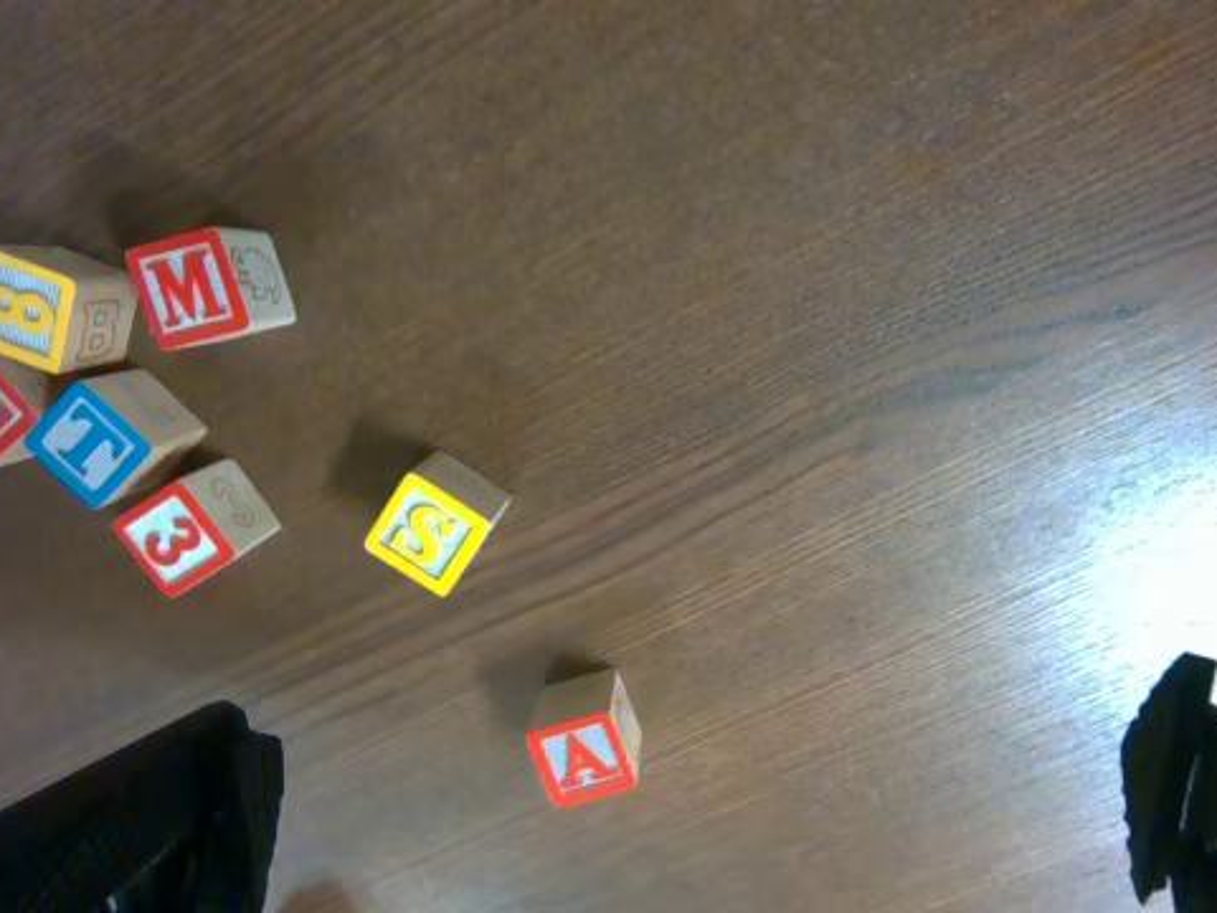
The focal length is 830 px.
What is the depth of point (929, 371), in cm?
27.1
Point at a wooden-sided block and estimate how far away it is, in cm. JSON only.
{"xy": [117, 427], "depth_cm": 25.1}
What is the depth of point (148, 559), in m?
0.261
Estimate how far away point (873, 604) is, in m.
0.290
